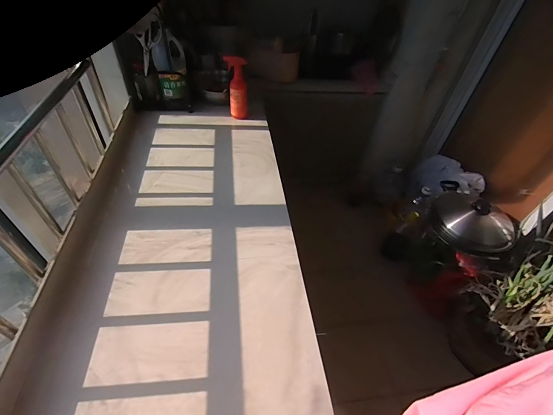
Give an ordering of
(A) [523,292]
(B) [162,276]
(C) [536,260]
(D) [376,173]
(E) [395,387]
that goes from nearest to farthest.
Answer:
(B) [162,276], (A) [523,292], (C) [536,260], (E) [395,387], (D) [376,173]

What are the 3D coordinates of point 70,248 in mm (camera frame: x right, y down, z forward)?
(-472, 93, 658)

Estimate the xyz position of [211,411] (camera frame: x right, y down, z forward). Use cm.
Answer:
(-11.2, 35.0, 49.2)

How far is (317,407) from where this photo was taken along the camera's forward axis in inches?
19.91

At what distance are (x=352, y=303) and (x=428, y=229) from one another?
1.911 ft

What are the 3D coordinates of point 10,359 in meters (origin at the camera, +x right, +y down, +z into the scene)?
(-0.445, 0.255, 0.480)

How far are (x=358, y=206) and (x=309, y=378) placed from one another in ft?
5.102

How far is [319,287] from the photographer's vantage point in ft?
5.429

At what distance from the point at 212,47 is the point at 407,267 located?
1634 millimetres

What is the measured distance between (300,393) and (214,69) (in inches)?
53.42

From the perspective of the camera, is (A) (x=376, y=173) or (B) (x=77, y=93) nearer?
(B) (x=77, y=93)

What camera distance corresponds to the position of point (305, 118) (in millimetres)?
1837

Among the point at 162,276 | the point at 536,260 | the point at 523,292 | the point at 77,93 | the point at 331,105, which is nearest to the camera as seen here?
the point at 162,276

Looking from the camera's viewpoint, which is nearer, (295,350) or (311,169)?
(295,350)

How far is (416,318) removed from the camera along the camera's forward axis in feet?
5.079

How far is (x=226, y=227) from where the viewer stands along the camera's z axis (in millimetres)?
1056

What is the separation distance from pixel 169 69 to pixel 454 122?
183.1cm

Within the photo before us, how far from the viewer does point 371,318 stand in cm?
160.7

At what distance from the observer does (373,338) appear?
1.566 meters

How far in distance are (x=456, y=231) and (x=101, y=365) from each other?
1344 millimetres

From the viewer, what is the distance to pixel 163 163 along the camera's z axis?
952 mm

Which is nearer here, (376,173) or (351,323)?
(351,323)

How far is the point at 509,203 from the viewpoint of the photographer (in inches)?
55.94
